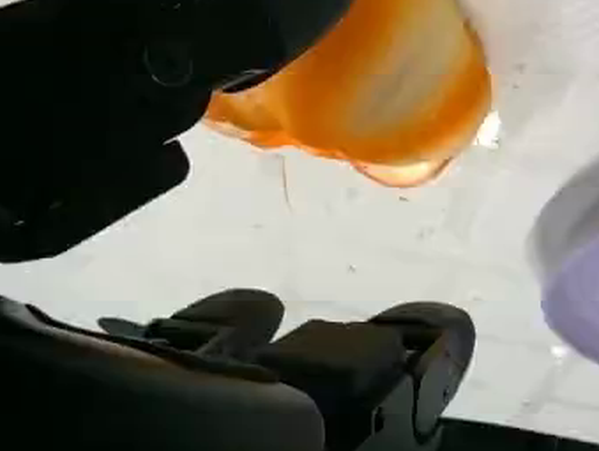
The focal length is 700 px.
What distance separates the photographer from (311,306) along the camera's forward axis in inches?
17.19

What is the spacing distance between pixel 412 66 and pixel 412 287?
0.199 meters

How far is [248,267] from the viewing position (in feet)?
1.338

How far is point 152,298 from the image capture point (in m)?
0.490

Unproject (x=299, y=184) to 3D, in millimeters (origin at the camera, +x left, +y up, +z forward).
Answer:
(0, 18, 317)

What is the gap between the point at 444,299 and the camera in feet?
1.248

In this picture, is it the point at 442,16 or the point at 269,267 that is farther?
the point at 269,267

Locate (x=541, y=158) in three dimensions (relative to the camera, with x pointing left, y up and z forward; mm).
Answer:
(-92, 25, 259)

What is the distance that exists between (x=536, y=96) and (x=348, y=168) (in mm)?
88

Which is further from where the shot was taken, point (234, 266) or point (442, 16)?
point (234, 266)

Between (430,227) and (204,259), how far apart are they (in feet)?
0.494

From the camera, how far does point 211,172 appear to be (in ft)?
1.074

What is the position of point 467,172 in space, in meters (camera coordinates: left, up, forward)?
(-0.067, 0.021, 0.277)

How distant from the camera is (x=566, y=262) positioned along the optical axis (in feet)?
0.895

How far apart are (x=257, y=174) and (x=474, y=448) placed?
0.642 meters

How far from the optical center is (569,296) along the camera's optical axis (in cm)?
31.5

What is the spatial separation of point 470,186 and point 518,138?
0.037 m

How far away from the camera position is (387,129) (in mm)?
203

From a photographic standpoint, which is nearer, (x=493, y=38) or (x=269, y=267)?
(x=493, y=38)

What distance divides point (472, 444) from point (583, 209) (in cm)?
63.3

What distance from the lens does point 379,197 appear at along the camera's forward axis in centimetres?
30.7
